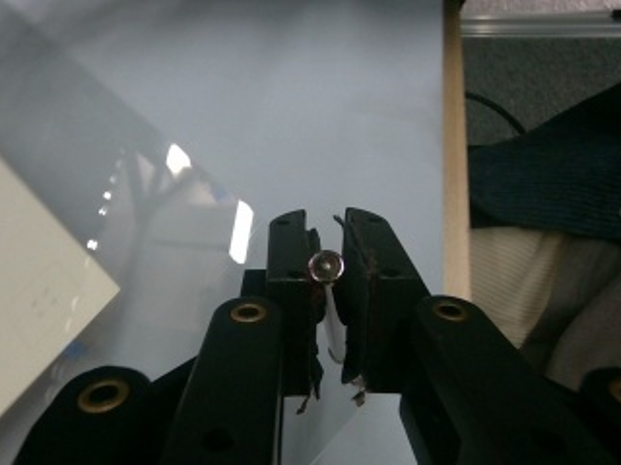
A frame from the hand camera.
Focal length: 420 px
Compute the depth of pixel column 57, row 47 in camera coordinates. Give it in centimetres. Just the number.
29.6
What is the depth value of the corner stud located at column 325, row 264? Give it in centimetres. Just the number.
8.9
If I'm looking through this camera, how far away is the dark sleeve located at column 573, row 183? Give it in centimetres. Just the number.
25.5
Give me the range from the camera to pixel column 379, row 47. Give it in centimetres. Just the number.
25.0
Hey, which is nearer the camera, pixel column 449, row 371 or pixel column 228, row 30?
pixel column 449, row 371
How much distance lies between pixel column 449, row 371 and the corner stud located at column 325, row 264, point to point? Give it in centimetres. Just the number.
3.5
